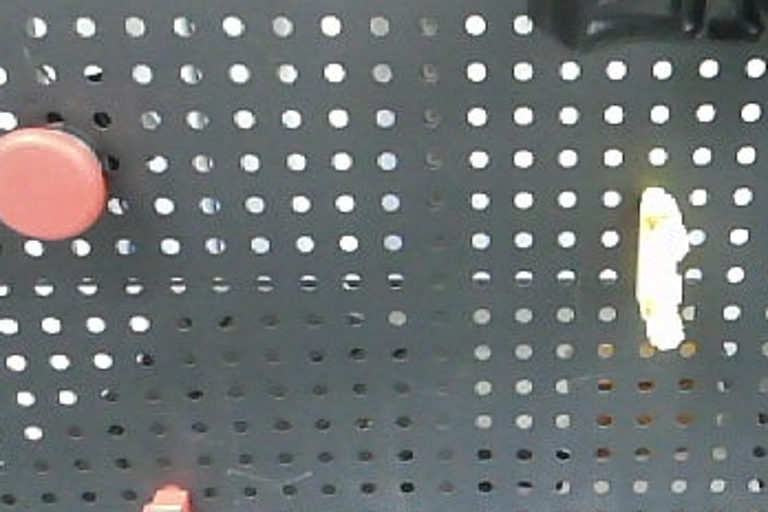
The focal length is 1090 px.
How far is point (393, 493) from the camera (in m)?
0.44
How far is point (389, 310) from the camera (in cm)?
40.6
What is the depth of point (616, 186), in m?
0.39
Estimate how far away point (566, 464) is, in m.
0.44
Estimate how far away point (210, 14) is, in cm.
35.5
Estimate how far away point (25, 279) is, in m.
0.40
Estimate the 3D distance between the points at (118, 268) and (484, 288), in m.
0.13
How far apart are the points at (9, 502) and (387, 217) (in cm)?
20.0
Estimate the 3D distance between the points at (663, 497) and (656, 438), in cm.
2.8
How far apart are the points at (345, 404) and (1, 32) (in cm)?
17.7
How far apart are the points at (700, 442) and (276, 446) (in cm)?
16.8
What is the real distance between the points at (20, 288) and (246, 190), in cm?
9.4
